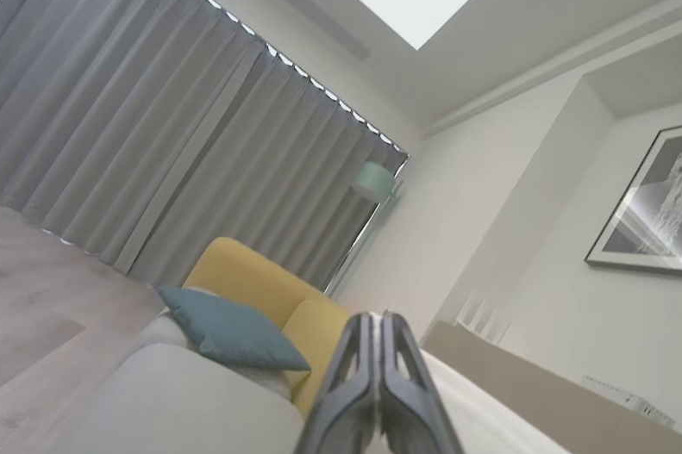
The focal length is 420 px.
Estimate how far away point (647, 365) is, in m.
1.19
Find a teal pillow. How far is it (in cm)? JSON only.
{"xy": [233, 335], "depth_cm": 146.5}
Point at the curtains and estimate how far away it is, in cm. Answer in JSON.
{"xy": [167, 152], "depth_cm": 311.1}
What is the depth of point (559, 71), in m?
2.06
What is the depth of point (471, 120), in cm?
287.6
